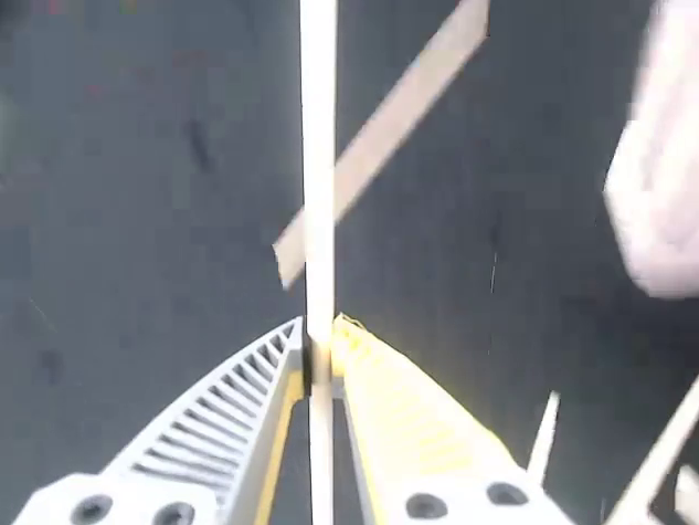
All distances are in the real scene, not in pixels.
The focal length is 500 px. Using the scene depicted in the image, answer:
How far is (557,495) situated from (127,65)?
31.6cm

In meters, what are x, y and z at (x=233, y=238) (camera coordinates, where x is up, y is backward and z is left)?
(0.014, -0.284, 0.066)

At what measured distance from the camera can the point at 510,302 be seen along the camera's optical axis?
0.917ft

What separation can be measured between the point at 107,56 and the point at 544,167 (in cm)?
25.4

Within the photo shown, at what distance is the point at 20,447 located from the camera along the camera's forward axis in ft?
1.074

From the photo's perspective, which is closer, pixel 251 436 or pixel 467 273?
pixel 251 436

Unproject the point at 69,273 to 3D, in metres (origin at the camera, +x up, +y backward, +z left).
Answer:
(-0.007, -0.305, 0.172)

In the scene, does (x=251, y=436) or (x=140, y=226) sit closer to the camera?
(x=251, y=436)

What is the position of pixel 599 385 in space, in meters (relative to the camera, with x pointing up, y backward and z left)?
(-0.060, -0.250, -0.121)

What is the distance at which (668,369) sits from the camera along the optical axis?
0.241 m

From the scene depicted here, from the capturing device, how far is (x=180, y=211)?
0.945 feet

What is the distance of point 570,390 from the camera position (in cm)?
25.3

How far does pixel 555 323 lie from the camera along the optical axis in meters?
0.267

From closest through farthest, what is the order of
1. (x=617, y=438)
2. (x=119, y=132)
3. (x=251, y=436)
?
1. (x=251, y=436)
2. (x=617, y=438)
3. (x=119, y=132)

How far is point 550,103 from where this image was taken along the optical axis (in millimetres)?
269

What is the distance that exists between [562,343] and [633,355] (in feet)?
0.103

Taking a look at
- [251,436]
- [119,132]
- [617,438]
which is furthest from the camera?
[119,132]

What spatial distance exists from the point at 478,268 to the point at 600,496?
125 millimetres

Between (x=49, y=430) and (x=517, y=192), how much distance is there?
325 millimetres

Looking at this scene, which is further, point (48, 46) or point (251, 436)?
point (48, 46)

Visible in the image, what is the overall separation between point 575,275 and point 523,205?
47mm

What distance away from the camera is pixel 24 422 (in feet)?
1.065

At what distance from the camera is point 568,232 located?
0.281 m
